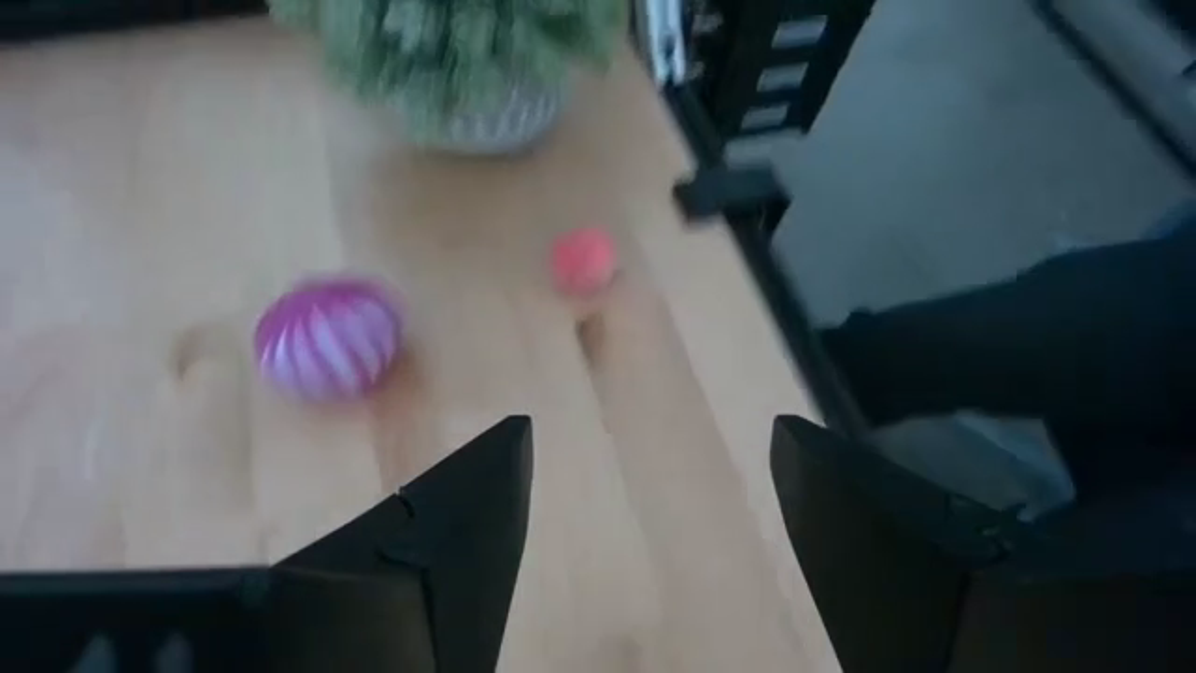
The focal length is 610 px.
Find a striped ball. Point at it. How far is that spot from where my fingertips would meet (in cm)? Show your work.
Where the fingertips would meet: at (659, 448), depth ~ 11.0 cm
Striped ball: at (329, 341), depth ~ 21.4 cm
Forward = object depth - fingertip depth = 21.4 - 11.0 = 10.4 cm
Right of the fingertips ~ -10.7 cm
Down from the fingertips ~ -2.0 cm
Total distance = sqrt(forward**2 + right**2 + down**2) = sqrt(10.4**2 + (-10.7)**2 + (-2.0)**2) = 15.1 cm
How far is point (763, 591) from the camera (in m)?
0.228
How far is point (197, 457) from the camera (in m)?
0.239
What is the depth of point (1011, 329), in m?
0.610
